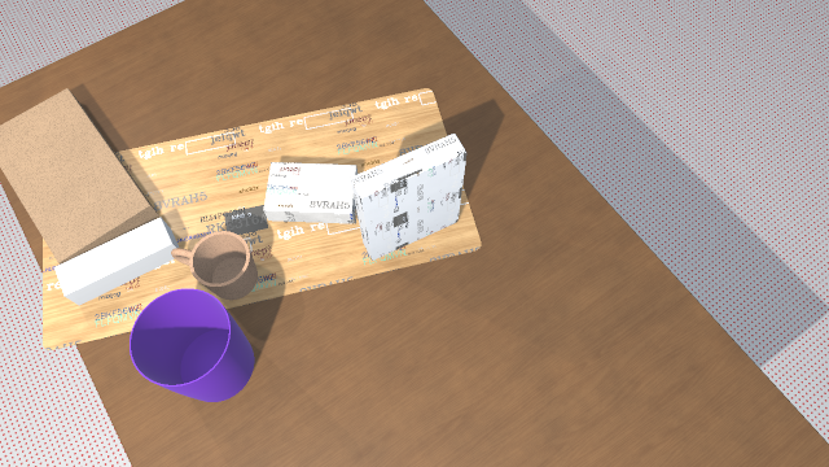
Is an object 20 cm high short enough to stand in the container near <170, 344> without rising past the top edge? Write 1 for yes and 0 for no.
0
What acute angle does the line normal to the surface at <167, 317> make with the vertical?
88 deg
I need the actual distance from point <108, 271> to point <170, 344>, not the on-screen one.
14 cm
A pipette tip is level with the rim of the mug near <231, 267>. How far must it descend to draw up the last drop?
7 cm
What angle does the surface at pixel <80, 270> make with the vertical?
90 deg
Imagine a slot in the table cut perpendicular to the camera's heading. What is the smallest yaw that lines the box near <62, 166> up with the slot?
51 deg
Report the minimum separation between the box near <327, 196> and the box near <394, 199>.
3 cm
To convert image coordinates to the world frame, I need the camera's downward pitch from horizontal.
65 deg
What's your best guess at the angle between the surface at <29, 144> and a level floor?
0 deg
